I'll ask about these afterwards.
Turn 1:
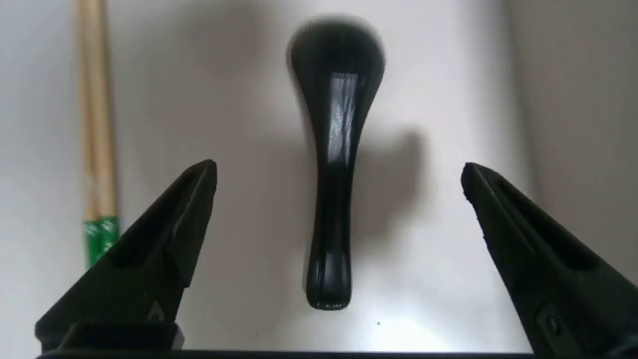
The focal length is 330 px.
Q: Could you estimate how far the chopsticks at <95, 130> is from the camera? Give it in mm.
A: Roughly 165mm.
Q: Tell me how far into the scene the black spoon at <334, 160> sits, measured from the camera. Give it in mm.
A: Roughly 163mm.
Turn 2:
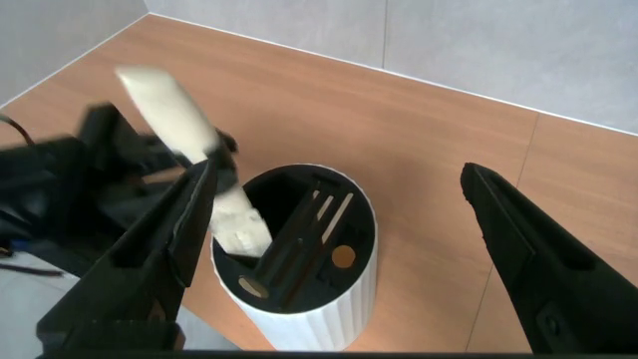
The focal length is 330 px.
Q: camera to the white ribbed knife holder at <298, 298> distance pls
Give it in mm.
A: Roughly 253mm.
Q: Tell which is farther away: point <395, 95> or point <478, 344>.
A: Point <395, 95>.
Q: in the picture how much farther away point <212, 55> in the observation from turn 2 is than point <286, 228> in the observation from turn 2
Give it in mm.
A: Roughly 588mm.
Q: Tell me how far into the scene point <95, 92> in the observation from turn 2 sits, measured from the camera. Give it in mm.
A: Roughly 841mm.
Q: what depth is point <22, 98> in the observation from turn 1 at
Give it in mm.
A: Roughly 165mm.
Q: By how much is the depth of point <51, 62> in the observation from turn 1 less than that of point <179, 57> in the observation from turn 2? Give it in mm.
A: 718mm.
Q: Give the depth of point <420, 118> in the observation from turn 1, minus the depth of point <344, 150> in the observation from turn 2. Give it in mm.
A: -438mm.
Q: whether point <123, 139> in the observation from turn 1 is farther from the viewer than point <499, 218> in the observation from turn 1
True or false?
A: True.
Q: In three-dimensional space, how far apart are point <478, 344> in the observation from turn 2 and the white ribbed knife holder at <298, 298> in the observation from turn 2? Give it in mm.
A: Roughly 284mm.
